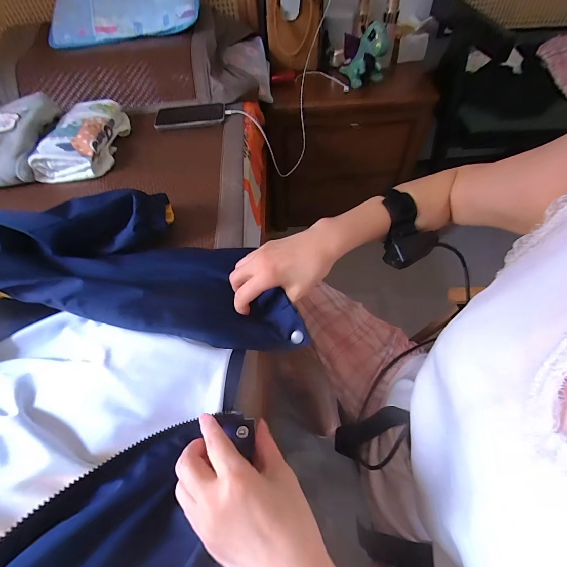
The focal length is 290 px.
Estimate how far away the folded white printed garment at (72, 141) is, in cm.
61.4
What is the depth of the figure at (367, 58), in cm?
81.8
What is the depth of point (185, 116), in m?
0.675
